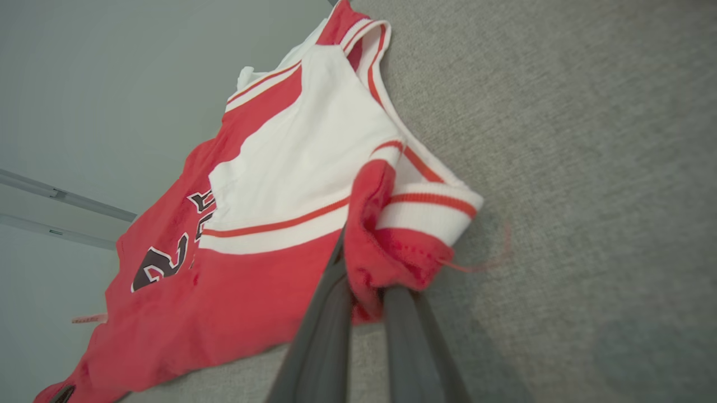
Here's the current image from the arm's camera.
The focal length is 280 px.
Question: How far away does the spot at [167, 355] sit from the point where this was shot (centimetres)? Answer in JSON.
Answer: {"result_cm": 14.9}

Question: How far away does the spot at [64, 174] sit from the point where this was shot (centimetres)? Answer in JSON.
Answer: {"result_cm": 65.6}

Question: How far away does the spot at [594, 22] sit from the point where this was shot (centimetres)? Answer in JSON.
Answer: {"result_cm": 8.4}

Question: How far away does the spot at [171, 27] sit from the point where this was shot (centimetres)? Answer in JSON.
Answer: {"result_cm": 43.1}

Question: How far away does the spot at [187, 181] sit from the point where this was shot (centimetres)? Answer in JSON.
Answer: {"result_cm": 25.0}

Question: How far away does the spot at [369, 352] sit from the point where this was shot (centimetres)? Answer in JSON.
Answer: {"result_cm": 9.4}

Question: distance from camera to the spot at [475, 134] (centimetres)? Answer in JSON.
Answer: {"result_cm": 9.6}

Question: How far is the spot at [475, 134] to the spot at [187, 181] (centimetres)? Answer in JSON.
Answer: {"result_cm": 25.1}

